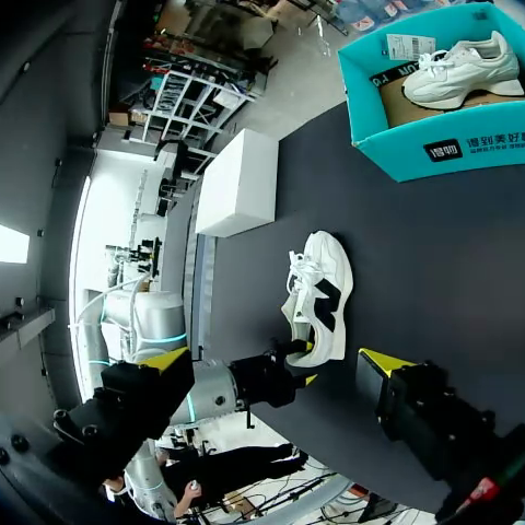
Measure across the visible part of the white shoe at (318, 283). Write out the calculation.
Actual size ~ 27.9 cm
Edges: (309, 366), (325, 232)
Size in the image = sqrt((325 - 309)**2 + (366 - 232)**2) = 135 px
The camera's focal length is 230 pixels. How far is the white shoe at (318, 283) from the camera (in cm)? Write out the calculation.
Depth = focal length * actual size / size in the image = 230 * 27.9 / 135 = 47.5 cm
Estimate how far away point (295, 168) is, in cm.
64.3
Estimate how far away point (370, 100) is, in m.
0.346
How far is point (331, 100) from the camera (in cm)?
155.0
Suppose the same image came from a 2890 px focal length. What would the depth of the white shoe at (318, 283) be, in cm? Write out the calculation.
Depth = focal length * actual size / size in the image = 2890 * 27.9 / 135 = 597.3 cm
